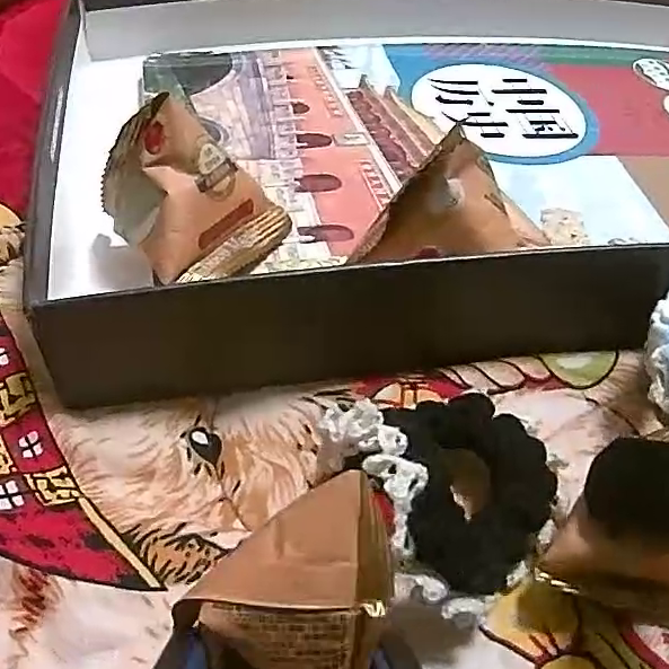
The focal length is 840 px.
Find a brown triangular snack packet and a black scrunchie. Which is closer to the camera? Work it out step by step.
Brown triangular snack packet: at (179, 201), depth ≈ 22.6 cm
Black scrunchie: at (474, 552), depth ≈ 16.6 cm
Depths: 16.6 < 22.6
Answer: black scrunchie
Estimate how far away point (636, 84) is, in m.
0.340
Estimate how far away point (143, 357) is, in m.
0.216
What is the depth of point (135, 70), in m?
0.340
